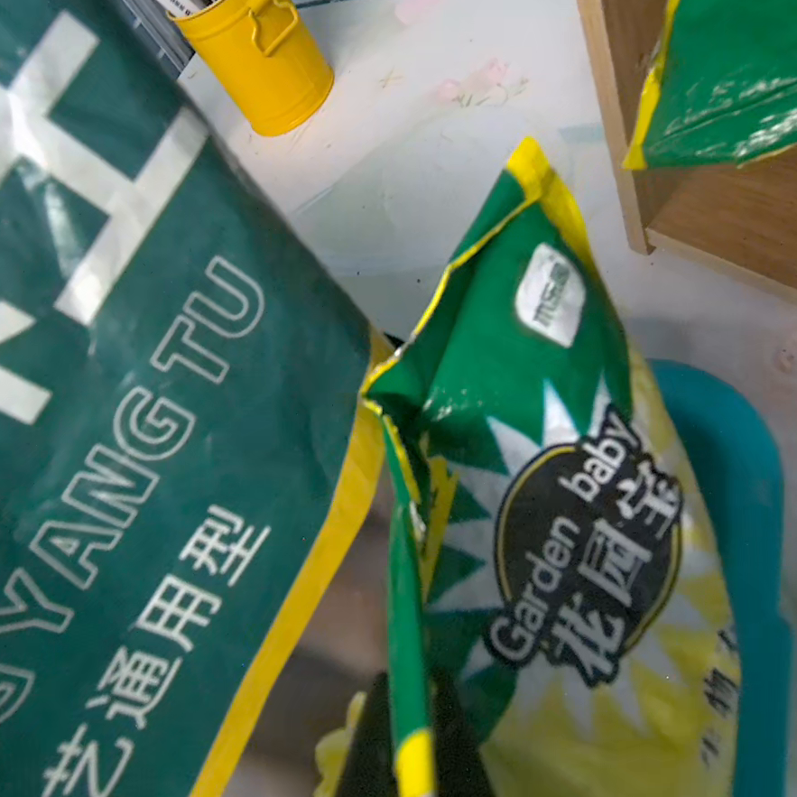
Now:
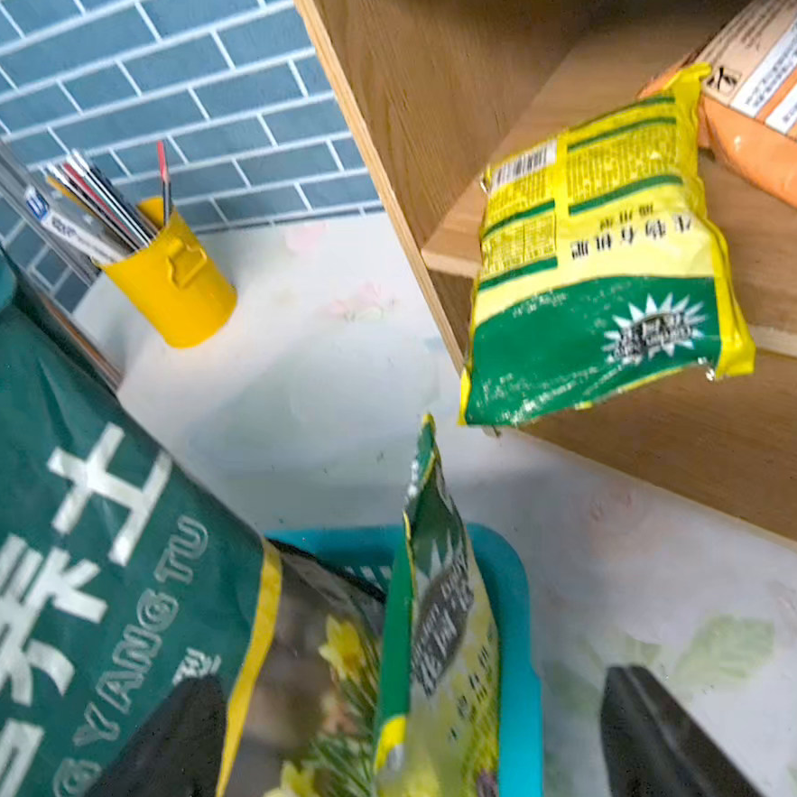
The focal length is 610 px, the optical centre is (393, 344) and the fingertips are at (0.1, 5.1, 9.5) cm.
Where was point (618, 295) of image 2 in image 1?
out of view
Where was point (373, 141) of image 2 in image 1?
out of view
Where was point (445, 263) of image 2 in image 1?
out of view
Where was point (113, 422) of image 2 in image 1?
[74, 14]
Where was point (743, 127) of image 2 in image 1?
out of view
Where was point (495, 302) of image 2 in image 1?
out of view
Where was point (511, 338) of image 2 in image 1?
[754, 2]
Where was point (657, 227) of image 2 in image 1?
out of view
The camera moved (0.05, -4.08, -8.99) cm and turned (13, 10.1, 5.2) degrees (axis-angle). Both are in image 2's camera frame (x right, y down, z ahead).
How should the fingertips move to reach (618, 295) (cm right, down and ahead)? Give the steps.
In image 1: out of view, so can't triangulate
Depth ~ 22.8 cm
Right of the camera = (x - centre x) * depth / focal length = (618 - 393) * 22.8 / 610 = 8.4 cm
Down from the camera = (y - centre y) * depth / focal length = (295 - 344) * 22.8 / 610 = -1.8 cm
Offset = (right, down, depth) - fingertips = (8.4, -1.8, 22.8) - (0.1, 5.1, 9.5) = (8.3, -6.9, 13.3) cm
Between the fingers? no
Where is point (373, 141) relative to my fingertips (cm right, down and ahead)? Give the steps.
In image 1: out of view, so can't triangulate
Depth ~ 27.7 cm
Right of the camera ~ -0.9 cm
Down from the camera ~ -8.6 cm
Offset = (right, down, depth) - fingertips = (-0.9, -8.6, 27.7) - (0.1, 5.1, 9.5) = (-1.0, -13.7, 18.2) cm
Between the fingers? no
